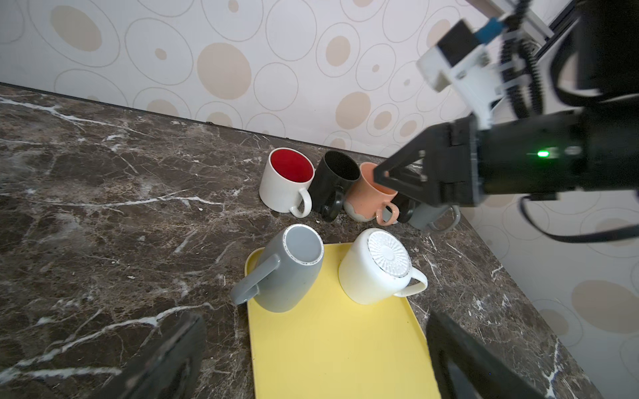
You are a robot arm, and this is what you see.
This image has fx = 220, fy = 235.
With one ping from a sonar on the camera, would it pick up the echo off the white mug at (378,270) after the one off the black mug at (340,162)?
no
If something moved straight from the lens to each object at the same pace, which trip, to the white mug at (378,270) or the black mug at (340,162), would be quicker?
the white mug
